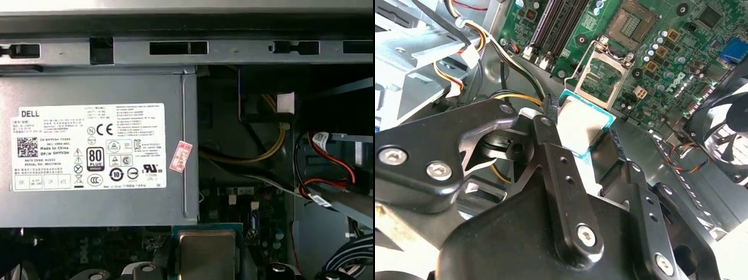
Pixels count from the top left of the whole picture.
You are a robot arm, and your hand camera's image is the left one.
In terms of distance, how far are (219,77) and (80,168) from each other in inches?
7.48

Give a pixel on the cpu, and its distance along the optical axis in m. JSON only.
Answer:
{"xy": [207, 260], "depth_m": 0.152}

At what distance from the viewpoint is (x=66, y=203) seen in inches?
5.78

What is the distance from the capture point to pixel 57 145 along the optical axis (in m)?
0.145

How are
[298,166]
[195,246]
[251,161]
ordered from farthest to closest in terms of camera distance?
[298,166] → [251,161] → [195,246]

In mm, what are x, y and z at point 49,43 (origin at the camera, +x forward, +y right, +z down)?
(133, -63, -45)

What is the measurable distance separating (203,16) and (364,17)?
0.246ft

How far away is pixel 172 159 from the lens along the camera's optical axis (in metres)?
0.146

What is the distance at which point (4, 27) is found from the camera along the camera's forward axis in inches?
5.12

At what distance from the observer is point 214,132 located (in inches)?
11.71

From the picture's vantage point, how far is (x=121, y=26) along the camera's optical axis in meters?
0.131

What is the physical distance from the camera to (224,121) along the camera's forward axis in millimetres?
297

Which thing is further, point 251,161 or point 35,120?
point 251,161

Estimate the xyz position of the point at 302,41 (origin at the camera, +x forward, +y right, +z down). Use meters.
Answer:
(0.134, 0.055, -0.047)

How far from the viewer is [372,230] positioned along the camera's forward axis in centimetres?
24.5

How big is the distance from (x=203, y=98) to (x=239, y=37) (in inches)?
6.42

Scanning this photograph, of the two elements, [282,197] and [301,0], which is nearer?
[301,0]

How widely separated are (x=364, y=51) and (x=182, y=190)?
111 mm
